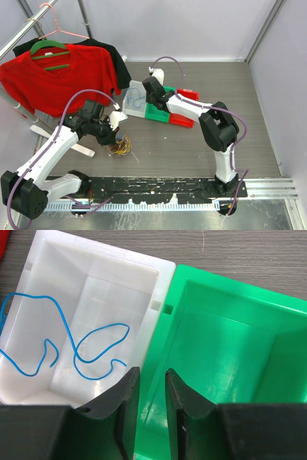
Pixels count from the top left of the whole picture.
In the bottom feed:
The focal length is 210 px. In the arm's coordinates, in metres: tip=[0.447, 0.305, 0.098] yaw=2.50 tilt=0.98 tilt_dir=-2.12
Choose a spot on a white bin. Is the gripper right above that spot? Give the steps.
White bin: pixel (99, 282)
Spot straight below the gripper: (151, 372)
Offset right in the picture ~ -0.073 m
Offset up in the picture ~ 0.101 m
Picture right, in the arm's axes = (cos(yaw), sin(yaw)) = (cos(2.50), sin(2.50)) = (-0.801, 0.598)
Picture up, in the arm's axes = (-sin(yaw), cos(yaw)) = (-0.598, -0.801)
Move = offset right * picture right + offset up * picture up = -0.073 * (-0.801, 0.598) + 0.101 * (-0.598, -0.801) = (-0.002, -0.125) m
Goal = tip + move = (0.447, 0.305) + (-0.002, -0.125) = (0.445, 0.180) m
Distance to move = sqrt((-0.002)**2 + (-0.125)**2) = 0.125 m
Lined up (within 0.02 m)? 0.125 >= 0.02, so no
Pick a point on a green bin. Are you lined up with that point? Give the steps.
Green bin: pixel (243, 340)
Spot straight below the gripper: (151, 372)
Offset right in the picture ~ 0.083 m
Offset up in the picture ~ 0.031 m
Picture right, in the arm's axes = (cos(yaw), sin(yaw)) = (cos(2.50), sin(2.50)) = (-0.801, 0.598)
Picture up, in the arm's axes = (-sin(yaw), cos(yaw)) = (-0.598, -0.801)
Move = offset right * picture right + offset up * picture up = 0.083 * (-0.801, 0.598) + 0.031 * (-0.598, -0.801) = (-0.085, 0.025) m
Goal = tip + move = (0.447, 0.305) + (-0.085, 0.025) = (0.362, 0.330) m
Distance to move = sqrt((-0.085)**2 + 0.025**2) = 0.089 m
Lined up (within 0.02 m)? 0.089 >= 0.02, so no
